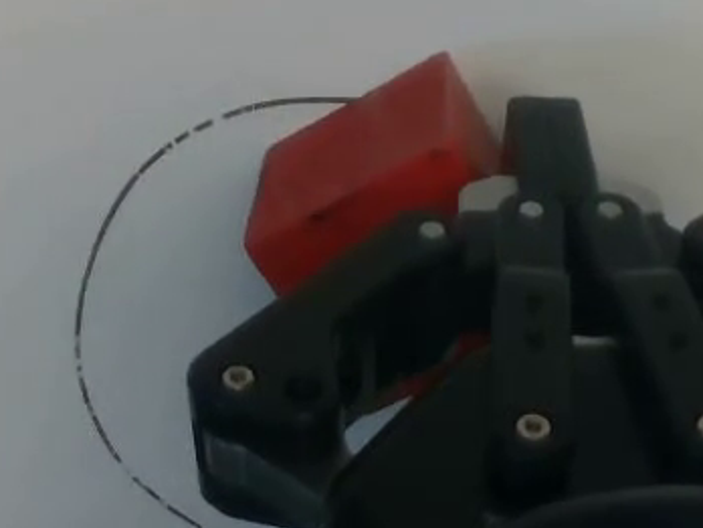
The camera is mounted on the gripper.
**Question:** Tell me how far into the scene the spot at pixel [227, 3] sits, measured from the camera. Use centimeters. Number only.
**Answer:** 27.4

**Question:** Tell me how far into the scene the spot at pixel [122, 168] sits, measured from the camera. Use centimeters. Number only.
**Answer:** 29.4

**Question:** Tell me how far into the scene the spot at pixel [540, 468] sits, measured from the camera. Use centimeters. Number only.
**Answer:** 13.4

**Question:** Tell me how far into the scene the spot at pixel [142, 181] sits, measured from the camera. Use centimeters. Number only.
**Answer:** 29.5

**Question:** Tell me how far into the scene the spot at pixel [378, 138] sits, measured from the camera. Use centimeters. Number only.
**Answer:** 26.7

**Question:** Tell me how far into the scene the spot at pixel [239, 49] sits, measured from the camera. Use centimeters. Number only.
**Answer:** 27.9

